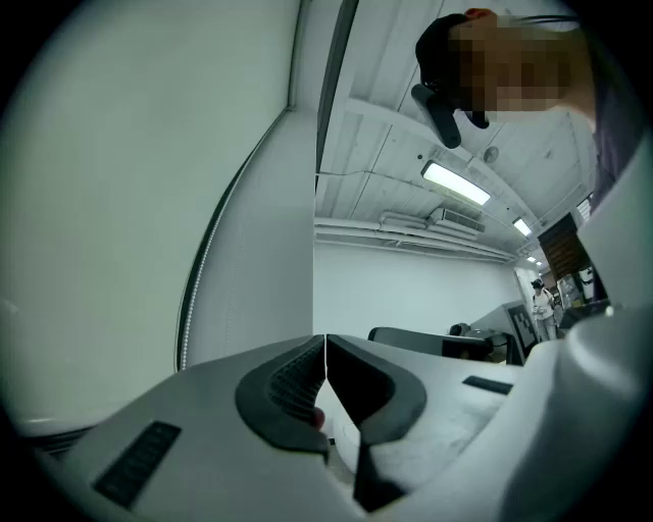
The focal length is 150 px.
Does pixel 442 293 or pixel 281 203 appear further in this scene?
pixel 442 293

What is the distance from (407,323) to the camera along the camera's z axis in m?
1.537

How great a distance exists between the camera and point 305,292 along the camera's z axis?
10.82 inches

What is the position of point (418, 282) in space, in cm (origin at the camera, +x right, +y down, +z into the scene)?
(116.4, 29.3, 177.2)

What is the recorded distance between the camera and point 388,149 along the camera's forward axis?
114.1cm

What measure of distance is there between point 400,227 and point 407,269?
0.558 metres

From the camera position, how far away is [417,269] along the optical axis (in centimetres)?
184.3

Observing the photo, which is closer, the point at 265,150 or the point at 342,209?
the point at 265,150

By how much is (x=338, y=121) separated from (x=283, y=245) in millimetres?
1091

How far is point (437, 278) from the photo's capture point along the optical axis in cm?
185.9

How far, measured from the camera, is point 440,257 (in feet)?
6.645

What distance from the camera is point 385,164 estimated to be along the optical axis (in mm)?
1272

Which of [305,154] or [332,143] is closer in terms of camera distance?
[305,154]

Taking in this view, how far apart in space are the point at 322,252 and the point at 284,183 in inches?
50.84

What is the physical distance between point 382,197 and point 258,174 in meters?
1.537

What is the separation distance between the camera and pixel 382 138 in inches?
41.73

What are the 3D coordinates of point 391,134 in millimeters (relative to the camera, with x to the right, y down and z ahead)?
(537, -1054, 1018)

